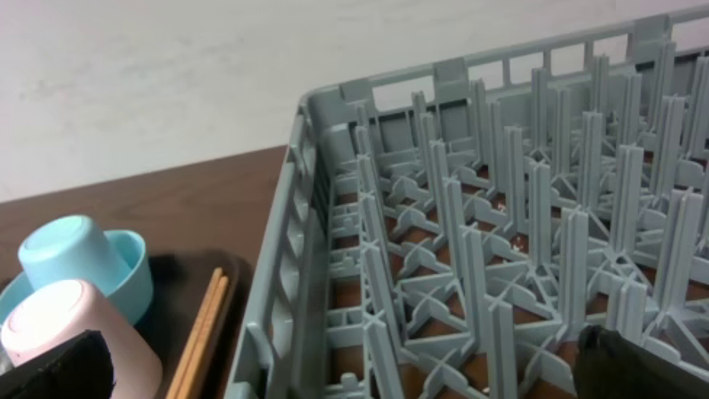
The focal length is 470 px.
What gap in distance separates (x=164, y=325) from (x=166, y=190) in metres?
0.26

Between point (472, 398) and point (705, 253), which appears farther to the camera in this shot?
point (705, 253)

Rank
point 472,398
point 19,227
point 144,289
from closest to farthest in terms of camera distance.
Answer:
point 472,398, point 144,289, point 19,227

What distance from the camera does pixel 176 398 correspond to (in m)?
0.29

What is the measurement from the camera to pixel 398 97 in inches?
19.18

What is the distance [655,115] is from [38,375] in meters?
0.48

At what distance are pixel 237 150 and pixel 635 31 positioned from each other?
45.8cm

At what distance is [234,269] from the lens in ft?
1.35

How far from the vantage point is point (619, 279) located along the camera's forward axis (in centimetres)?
28.9

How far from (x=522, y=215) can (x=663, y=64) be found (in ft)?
0.62

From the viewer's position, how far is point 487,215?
1.300 feet

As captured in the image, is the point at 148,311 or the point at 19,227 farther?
the point at 19,227

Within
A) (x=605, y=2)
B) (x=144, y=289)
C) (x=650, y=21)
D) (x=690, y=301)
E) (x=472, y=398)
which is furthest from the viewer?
(x=605, y=2)

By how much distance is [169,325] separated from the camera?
367mm

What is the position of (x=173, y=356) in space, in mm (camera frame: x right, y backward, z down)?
(-132, -337, 115)

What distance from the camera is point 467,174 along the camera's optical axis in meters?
0.46

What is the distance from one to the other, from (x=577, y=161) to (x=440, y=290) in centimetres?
18.4

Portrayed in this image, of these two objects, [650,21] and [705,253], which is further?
[650,21]

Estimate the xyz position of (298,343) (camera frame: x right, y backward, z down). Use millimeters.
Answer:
(-30, -249, 76)

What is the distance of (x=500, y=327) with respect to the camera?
0.23 metres

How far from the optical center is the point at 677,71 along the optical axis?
421 millimetres

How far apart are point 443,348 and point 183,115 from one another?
46.1 centimetres

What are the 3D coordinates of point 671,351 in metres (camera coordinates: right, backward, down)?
(0.163, -0.248, 0.078)
